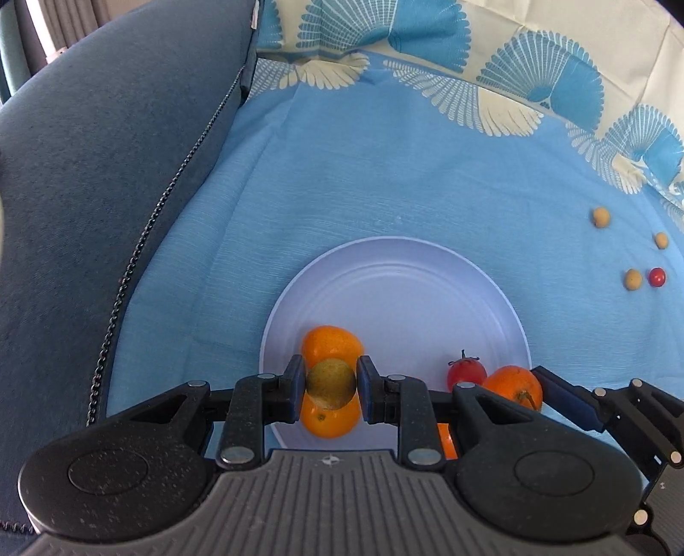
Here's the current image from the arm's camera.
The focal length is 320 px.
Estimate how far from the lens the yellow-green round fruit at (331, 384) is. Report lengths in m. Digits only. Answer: 0.15
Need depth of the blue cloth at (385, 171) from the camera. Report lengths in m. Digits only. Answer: 0.30
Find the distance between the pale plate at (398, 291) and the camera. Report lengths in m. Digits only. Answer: 0.23
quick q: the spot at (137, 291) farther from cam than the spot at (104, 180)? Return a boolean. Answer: True
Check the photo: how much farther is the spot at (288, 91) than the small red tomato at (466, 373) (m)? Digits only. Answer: 0.15
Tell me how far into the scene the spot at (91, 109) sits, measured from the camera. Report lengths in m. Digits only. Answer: 0.14
